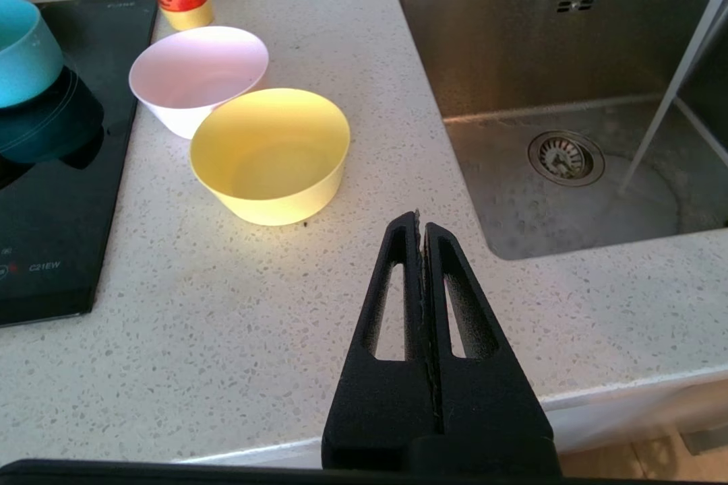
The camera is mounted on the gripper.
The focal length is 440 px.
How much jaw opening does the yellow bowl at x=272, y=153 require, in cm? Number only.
11.4

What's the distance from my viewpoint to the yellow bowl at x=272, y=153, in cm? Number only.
36.7

